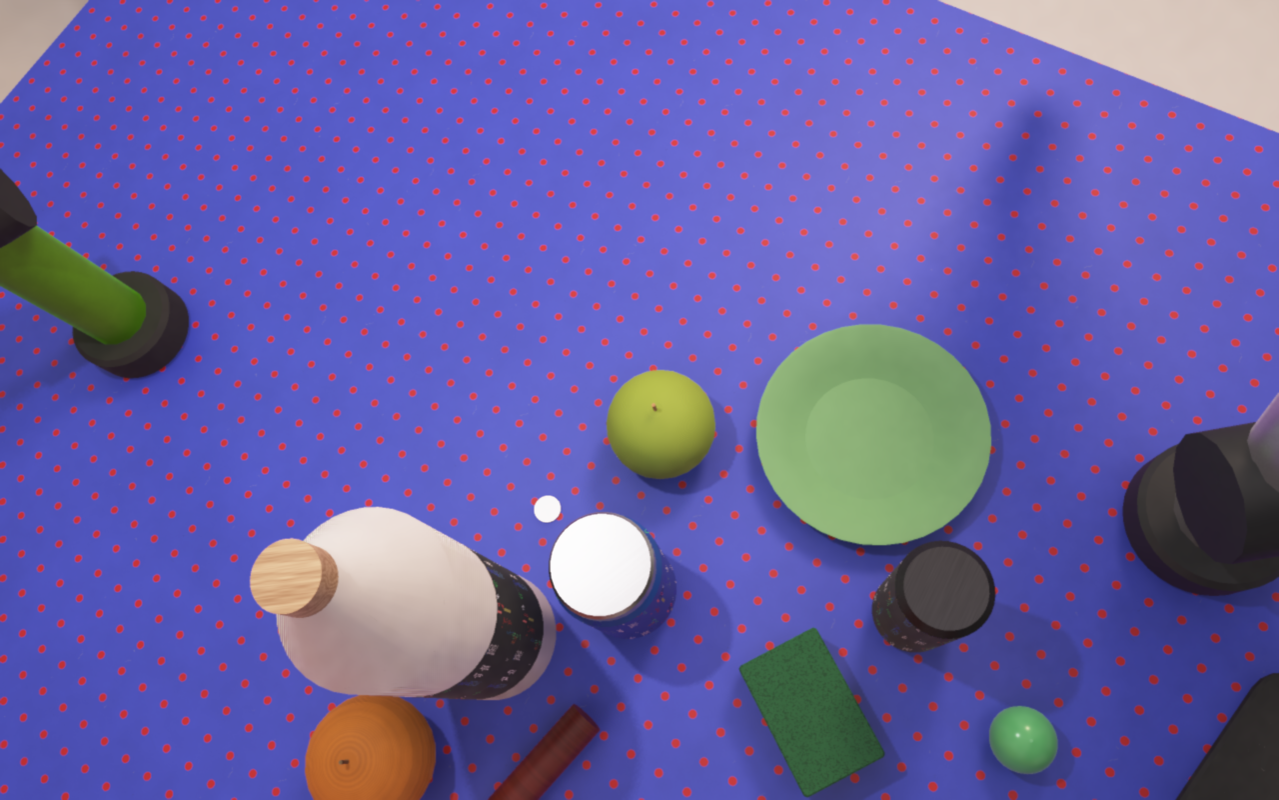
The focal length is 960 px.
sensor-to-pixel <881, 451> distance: 26.7 inches
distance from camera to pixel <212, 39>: 34.5 inches
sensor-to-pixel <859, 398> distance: 27.2 inches
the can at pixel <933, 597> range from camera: 20.4 inches
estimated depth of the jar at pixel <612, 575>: 21.8 inches
